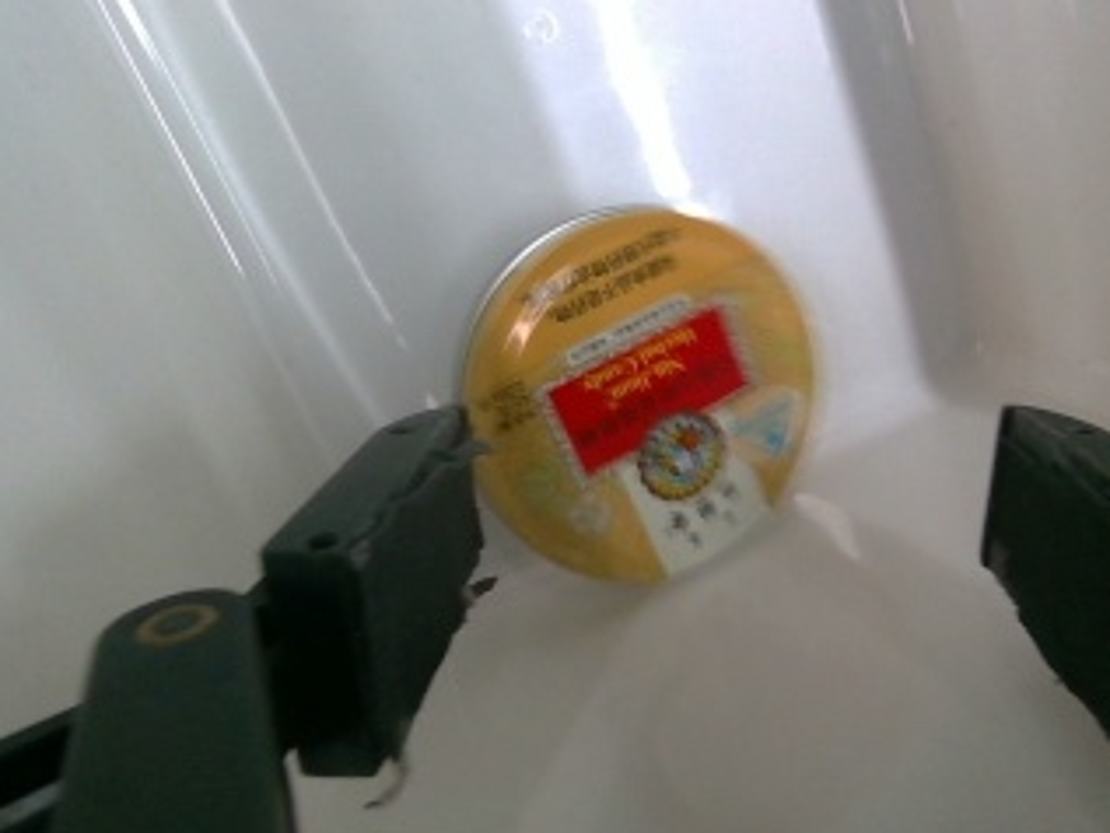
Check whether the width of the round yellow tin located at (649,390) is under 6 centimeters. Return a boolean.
false
